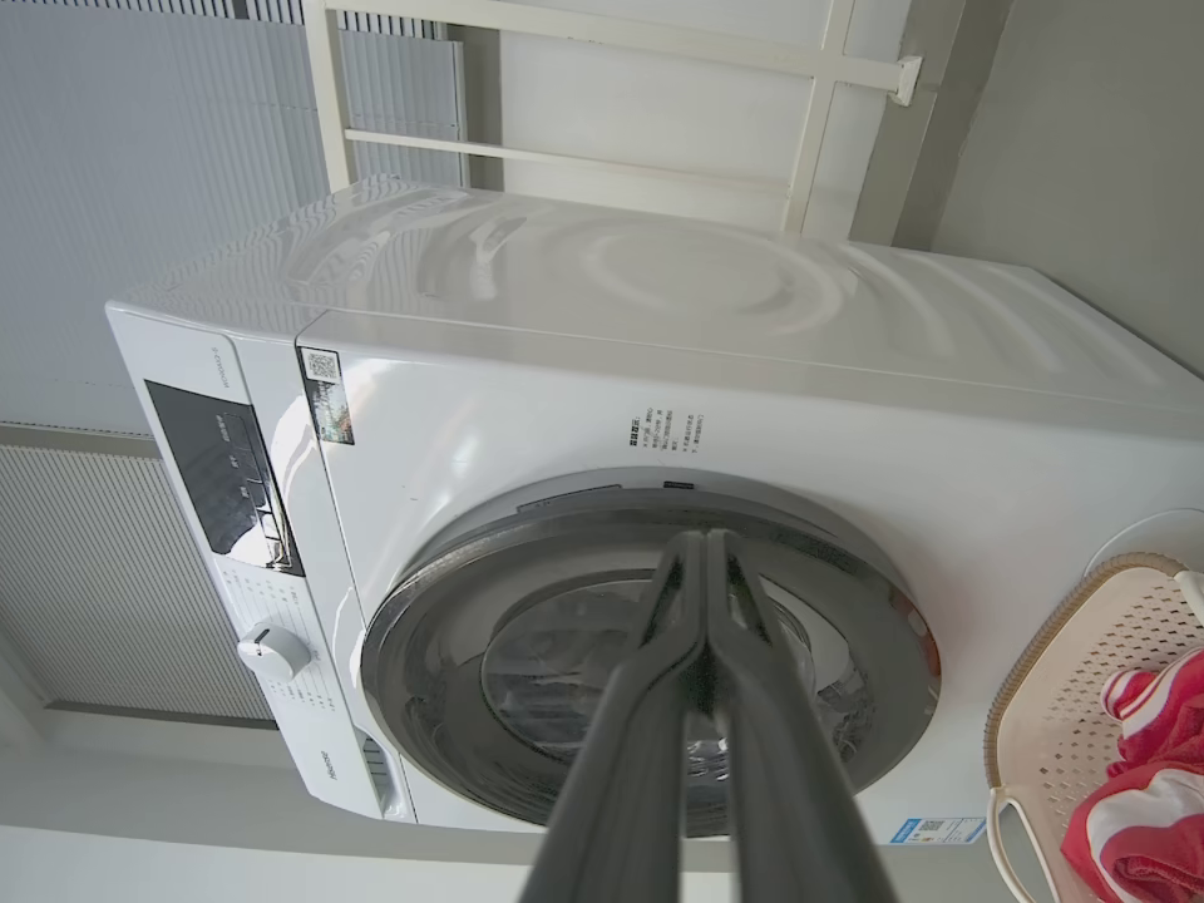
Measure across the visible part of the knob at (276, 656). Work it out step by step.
Physical size ≈ 5.4 cm
Opposite edges: (250, 630), (294, 674)
Apparent size = √((294 − 250)² + (674 − 630)²) = 62 px
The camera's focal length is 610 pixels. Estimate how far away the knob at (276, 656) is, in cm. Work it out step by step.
Distance = focal length × physical size / apparent size = 610 × 5.4 / 62 = 53.1 cm
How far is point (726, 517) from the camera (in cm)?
39.9
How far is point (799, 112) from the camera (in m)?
1.165
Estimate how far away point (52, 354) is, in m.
1.255
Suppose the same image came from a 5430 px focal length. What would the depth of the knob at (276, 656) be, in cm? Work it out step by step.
Distance = focal length × physical size / apparent size = 5430 × 5.4 / 62 = 472.9 cm
